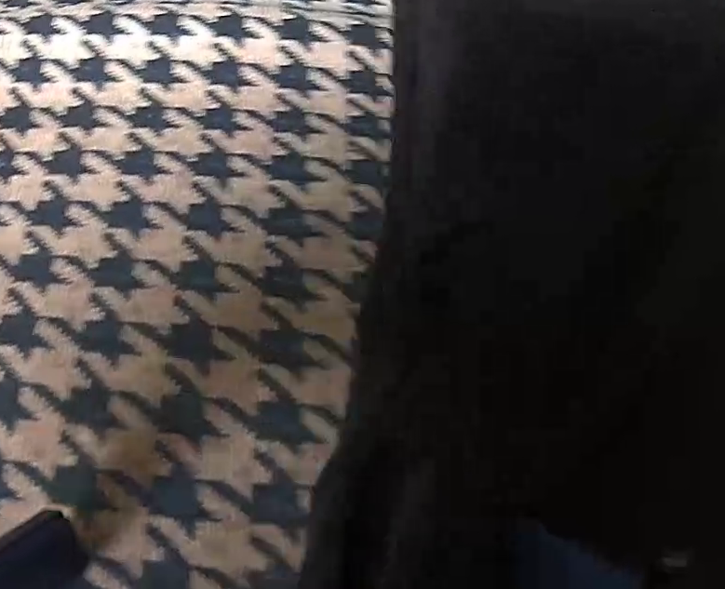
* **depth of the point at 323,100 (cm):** 23.9
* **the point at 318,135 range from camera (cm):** 23.1
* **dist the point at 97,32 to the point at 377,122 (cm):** 11.2
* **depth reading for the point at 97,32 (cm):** 23.8
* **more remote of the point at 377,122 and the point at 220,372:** point at 377,122
